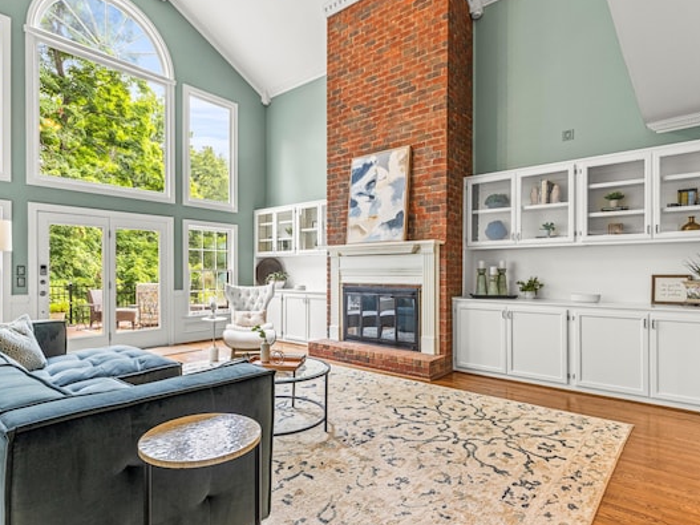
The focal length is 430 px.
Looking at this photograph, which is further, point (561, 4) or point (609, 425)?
point (561, 4)

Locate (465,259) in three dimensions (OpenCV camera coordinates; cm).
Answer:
(136, -3, 520)

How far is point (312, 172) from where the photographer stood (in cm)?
697

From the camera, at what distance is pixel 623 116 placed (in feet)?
14.4

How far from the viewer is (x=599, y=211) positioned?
438 cm

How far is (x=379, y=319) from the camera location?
5338mm

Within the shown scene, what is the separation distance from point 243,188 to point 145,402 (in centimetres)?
635

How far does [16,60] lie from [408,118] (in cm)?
461

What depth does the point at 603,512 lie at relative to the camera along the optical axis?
7.05 ft

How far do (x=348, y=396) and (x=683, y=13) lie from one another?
3.46 m

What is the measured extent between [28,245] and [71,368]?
9.39 ft

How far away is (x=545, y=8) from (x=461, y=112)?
1.34 m

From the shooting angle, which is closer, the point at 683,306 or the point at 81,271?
the point at 683,306

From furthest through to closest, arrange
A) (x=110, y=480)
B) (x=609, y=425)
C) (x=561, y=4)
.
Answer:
(x=561, y=4), (x=609, y=425), (x=110, y=480)

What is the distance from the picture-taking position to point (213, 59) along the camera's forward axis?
6.98 m

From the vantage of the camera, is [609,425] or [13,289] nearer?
[609,425]

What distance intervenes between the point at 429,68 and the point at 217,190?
12.8ft

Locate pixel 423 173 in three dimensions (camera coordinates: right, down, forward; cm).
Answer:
(83, -102, 503)

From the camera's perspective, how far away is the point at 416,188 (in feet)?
16.7

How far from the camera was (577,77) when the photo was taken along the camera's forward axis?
15.3 feet

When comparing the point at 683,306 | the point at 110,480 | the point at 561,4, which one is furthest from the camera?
the point at 561,4

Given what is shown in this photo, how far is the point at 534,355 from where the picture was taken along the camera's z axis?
4413 millimetres

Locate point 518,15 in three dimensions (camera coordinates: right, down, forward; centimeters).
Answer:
(191, -281, 504)
